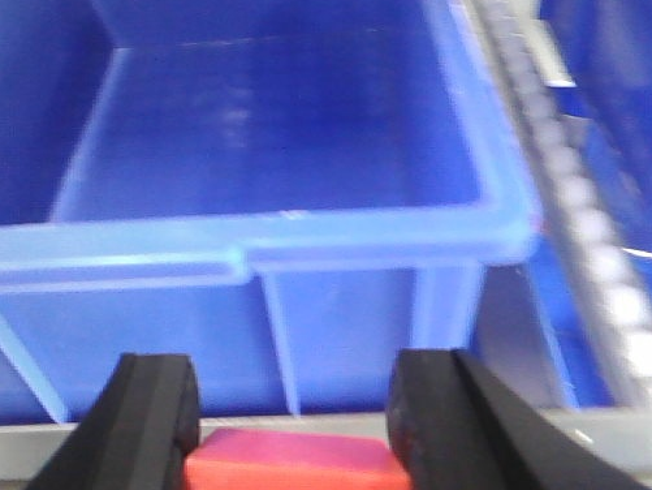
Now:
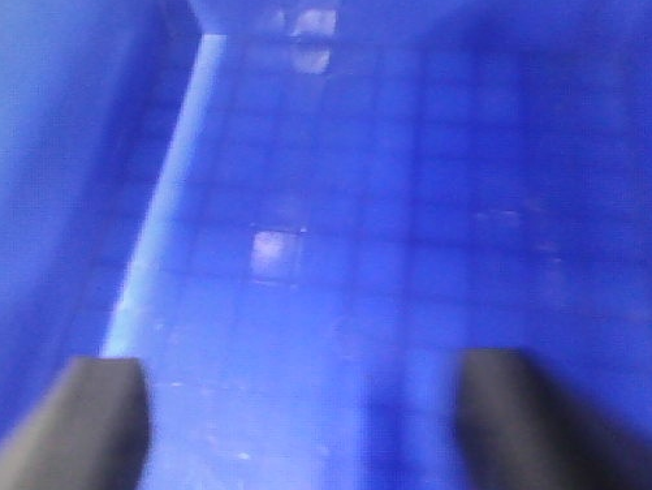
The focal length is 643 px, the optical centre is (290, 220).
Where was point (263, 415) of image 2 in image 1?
[161, 214]
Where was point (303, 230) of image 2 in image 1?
[186, 132]
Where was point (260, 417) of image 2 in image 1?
[160, 216]
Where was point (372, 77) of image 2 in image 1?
[229, 59]
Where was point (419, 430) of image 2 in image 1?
[257, 206]
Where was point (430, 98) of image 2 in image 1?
[265, 64]
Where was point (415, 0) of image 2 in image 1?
[245, 3]
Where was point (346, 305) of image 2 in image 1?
[213, 161]
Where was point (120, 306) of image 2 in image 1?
[67, 180]
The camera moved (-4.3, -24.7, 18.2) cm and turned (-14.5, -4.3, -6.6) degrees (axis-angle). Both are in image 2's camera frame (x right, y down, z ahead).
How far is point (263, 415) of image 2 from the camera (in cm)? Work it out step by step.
Match in image 1: (161, 214)
Lens distortion: small
With the camera's turn undone = (161, 214) rotated by (14.5, 4.3, 6.6) degrees = (218, 36)
Shift in y = 36 - 415 = -379 px
Pixels from centre = 36 - 220 = -184 px
Depth = (focal length * move down - pixels from centre * move ahead) / shift = (643 * (-24.7) - (-184) * 18.2) / (-379) = (-15882.1 - (-3348.8)) / (-379) = -12533.3 / (-379) = 33.1 cm
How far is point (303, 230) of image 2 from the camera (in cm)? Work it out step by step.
Match in image 1: (186, 132)
Lens distortion: small
With the camera's turn undone = (186, 132) rotated by (14.5, 4.3, 6.6) degrees = (251, -51)
Shift in y = -51 - 230 = -281 px
Pixels from centre = -51 - 220 = -271 px
Depth = (focal length * move down - pixels from centre * move ahead) / shift = (643 * (-24.7) - (-271) * 18.2) / (-281) = (-15882.1 - (-4932.2)) / (-281) = -10949.9 / (-281) = 39.0 cm
